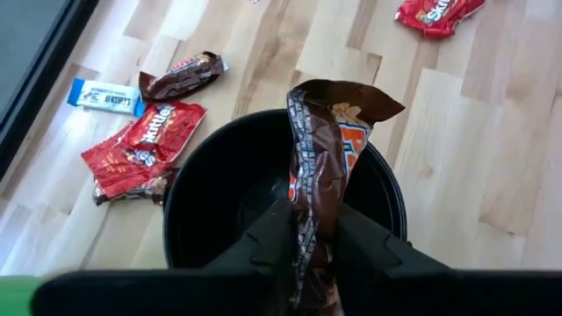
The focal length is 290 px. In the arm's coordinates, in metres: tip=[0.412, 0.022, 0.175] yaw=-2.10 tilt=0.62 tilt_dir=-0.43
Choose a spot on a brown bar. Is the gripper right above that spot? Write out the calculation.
Brown bar: at (318, 166)
Spot straight below the gripper: (309, 210)
Offset right in the image: about 0.003 m
Offset up in the image: about 0.011 m
Image right, in the arm's axes = (cos(yaw), sin(yaw)) = (cos(-2.10), sin(-2.10)) = (-0.505, -0.863)
Image up, in the arm's axes = (-sin(yaw), cos(yaw)) = (0.863, -0.505)
Move = offset right * image right + offset up * image up = 0.003 * (-0.505, -0.863) + 0.011 * (0.863, -0.505) = (0.008, -0.008) m
New position = tip + move = (0.412, 0.022) + (0.008, -0.008) = (0.420, 0.014) m
Length of the move = sqrt(0.008^2 + (-0.008)^2) = 0.011 m
Lined up (within 0.02 m)? 0.011 < 0.02, so yes
